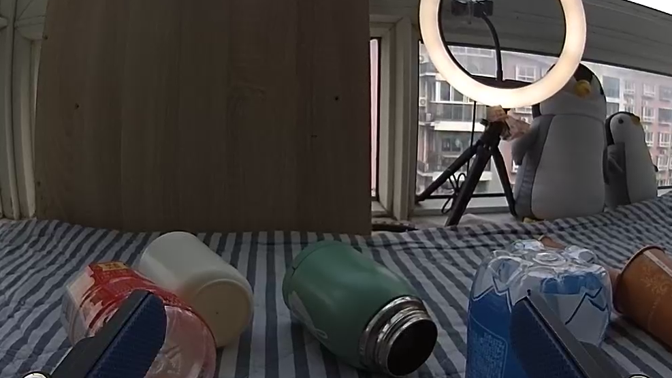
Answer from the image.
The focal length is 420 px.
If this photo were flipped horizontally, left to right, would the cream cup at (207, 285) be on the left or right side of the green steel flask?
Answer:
Right.
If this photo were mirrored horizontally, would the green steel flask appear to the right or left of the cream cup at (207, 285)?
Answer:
Left.
